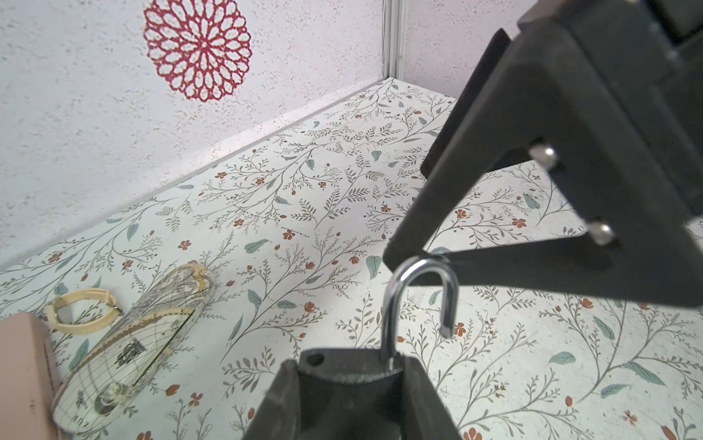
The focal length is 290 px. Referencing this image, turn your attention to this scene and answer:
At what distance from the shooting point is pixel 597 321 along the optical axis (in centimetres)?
30.3

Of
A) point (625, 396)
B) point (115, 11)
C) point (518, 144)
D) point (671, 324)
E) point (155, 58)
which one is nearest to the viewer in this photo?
point (518, 144)

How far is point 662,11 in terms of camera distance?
0.052 meters

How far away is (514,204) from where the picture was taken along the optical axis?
1.384 ft

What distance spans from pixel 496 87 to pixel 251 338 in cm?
32.0

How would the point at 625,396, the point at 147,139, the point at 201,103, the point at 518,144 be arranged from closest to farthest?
1. the point at 518,144
2. the point at 625,396
3. the point at 147,139
4. the point at 201,103

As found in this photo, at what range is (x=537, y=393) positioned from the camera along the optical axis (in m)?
0.264

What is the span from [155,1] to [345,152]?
1.141 ft

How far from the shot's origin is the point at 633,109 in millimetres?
51

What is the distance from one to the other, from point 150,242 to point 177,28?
311mm

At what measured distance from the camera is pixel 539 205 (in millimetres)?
417

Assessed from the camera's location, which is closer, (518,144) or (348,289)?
(518,144)

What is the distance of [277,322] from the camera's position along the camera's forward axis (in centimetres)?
32.4

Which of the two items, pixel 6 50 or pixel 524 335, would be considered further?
pixel 6 50

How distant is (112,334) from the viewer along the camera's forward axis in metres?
0.288

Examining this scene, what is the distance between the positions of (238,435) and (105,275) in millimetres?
271

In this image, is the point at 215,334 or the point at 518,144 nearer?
the point at 518,144

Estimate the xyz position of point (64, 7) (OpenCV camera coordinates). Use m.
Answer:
(-0.359, -0.250, 0.358)

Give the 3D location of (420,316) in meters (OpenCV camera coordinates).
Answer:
(0.073, 0.097, 0.318)

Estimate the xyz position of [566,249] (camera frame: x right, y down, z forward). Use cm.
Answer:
(5.9, 0.7, 8.1)

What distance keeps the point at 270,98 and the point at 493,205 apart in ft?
1.552

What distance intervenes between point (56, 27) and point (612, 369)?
2.340 feet

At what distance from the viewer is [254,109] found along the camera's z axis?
59.6 cm
